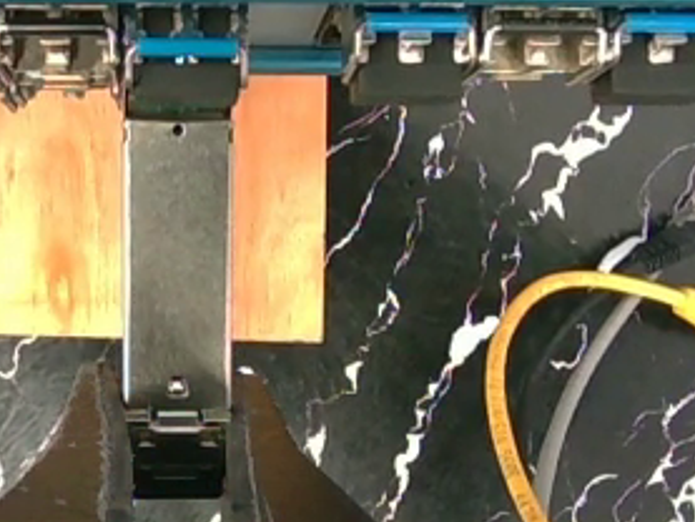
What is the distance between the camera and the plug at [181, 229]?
About 12.8 cm from the camera.
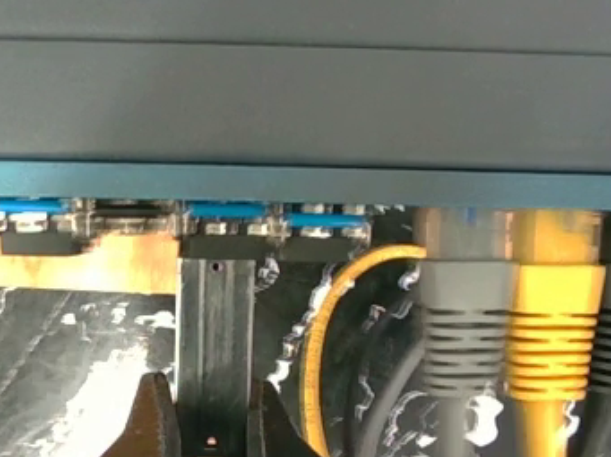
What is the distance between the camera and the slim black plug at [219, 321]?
About 12.8 cm from the camera.
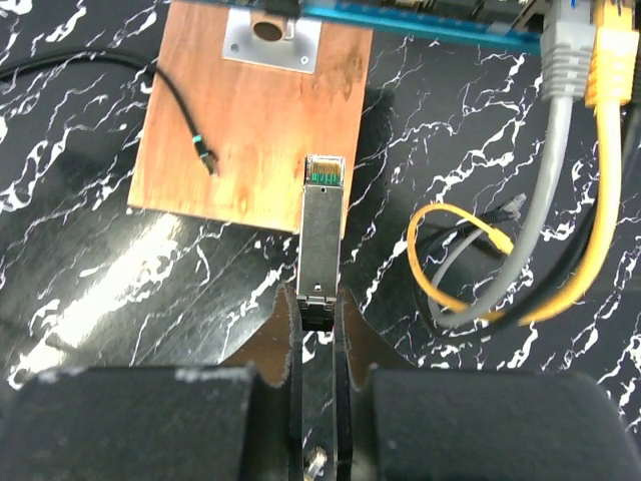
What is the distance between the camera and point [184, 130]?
About 40.3 cm from the camera.
